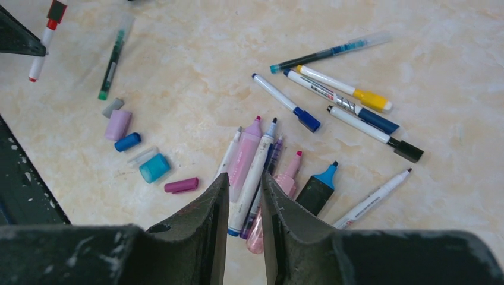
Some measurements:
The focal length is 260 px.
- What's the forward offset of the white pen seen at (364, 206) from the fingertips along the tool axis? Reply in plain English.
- The white pen seen at (364, 206) is 3.7 cm ahead.
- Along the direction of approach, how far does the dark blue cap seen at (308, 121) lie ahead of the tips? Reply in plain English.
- 12.2 cm more.
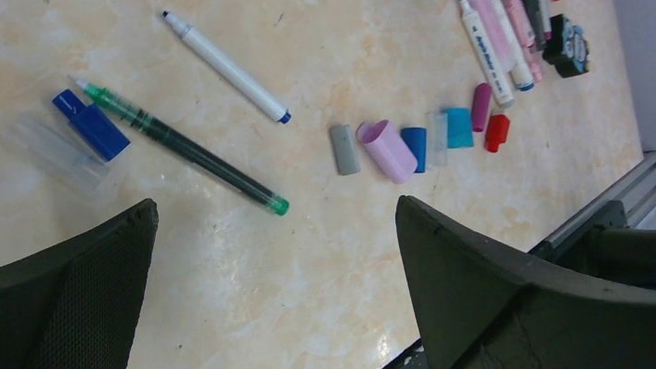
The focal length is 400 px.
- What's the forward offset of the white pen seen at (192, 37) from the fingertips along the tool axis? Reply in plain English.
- The white pen seen at (192, 37) is 9.5 cm ahead.
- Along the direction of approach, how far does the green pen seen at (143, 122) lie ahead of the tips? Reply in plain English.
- 4.7 cm more.
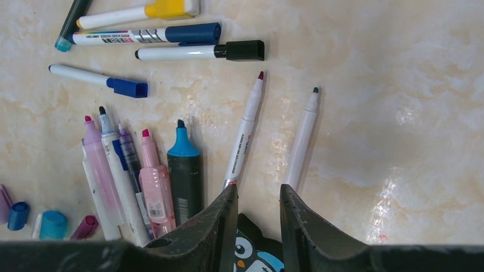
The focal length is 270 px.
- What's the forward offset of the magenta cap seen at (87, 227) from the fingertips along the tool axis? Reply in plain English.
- The magenta cap seen at (87, 227) is 3.7 cm ahead.
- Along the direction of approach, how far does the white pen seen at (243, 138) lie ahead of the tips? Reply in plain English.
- 5.2 cm more.
